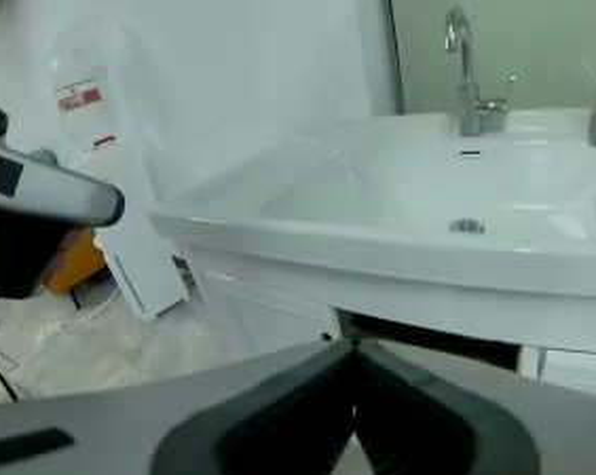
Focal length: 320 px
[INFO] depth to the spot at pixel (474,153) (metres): 0.552
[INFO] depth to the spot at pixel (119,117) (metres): 1.372
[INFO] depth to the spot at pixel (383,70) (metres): 0.765
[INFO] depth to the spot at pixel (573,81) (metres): 0.521
